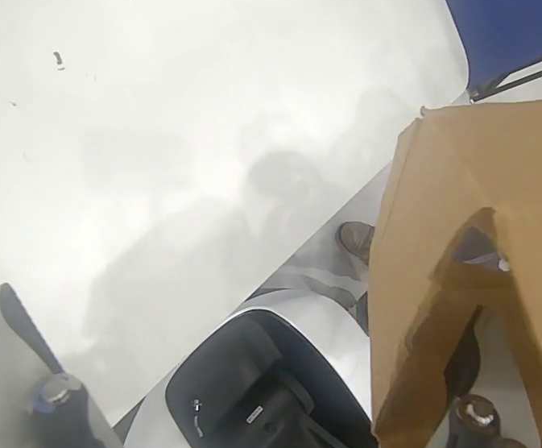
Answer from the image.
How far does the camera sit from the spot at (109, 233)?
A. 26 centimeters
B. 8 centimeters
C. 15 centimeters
A
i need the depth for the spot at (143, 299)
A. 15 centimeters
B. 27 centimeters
B
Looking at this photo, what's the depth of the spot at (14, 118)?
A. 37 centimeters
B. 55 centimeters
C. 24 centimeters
C
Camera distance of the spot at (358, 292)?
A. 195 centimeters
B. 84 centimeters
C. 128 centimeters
C
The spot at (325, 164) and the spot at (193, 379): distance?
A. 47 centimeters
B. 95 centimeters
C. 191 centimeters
A
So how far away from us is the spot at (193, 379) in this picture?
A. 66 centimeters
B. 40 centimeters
A
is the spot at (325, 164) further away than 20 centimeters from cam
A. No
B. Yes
B
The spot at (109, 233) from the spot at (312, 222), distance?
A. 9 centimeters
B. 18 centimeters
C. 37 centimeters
B
